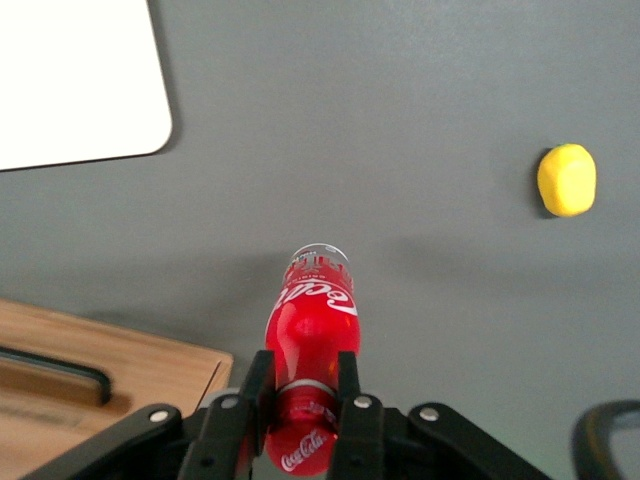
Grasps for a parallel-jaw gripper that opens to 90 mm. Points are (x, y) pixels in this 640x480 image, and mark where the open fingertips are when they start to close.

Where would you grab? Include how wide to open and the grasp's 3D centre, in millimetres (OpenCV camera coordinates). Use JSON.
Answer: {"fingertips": [[526, 198], [596, 159]], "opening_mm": 86, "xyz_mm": [268, -69, 434]}

